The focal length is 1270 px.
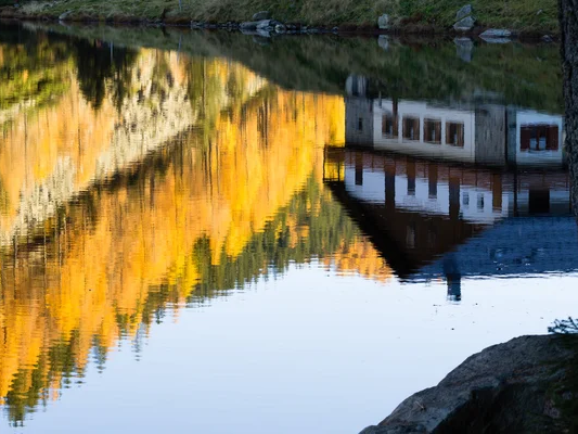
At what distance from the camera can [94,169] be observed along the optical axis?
1110 inches

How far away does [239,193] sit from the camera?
24.5 m

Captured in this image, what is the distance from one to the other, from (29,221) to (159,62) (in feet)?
131

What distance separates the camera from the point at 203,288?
1708 centimetres

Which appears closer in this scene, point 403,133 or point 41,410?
point 41,410

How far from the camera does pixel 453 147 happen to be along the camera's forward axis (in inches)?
1499

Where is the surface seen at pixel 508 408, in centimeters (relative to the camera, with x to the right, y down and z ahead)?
(156, 137, 907)

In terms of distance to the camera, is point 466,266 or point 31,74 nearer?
point 466,266

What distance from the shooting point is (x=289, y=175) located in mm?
27672

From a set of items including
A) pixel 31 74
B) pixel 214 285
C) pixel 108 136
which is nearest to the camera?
pixel 214 285

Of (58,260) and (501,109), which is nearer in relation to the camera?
(58,260)

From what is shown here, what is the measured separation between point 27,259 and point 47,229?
2.31 meters

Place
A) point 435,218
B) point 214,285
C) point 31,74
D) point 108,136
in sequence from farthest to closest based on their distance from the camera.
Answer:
point 31,74, point 108,136, point 435,218, point 214,285

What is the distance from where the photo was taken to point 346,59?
200 ft

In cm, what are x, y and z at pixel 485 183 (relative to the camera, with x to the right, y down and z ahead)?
(444, -75, 2874)

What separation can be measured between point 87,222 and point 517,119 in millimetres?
19003

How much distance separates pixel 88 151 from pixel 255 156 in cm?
441

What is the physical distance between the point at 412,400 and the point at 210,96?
3738 cm

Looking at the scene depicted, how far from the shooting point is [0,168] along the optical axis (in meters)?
28.2

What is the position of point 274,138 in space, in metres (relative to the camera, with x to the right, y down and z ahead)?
(-0.37, -2.06, 33.25)

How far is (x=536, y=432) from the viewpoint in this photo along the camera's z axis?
8.54 metres

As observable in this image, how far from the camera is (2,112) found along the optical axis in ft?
133

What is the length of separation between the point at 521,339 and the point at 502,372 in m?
0.63
